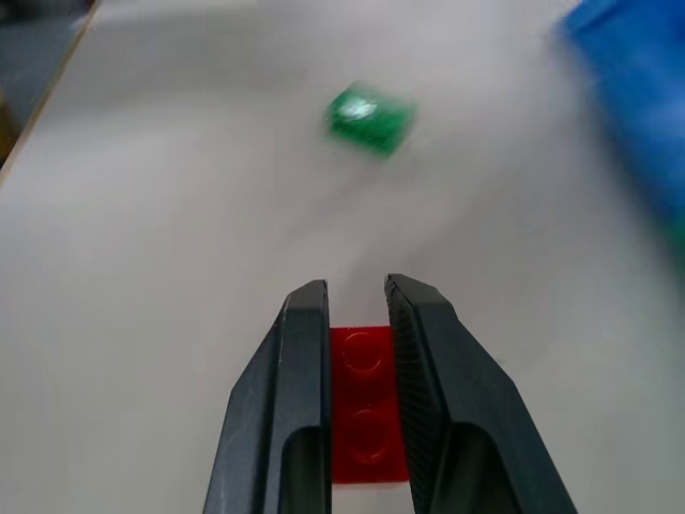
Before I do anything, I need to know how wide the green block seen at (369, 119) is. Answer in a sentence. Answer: The green block seen at (369, 119) measures 1.4 inches across.
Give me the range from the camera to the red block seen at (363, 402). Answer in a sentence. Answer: Along the camera's viewing axis, the red block seen at (363, 402) is 3.3 inches out.
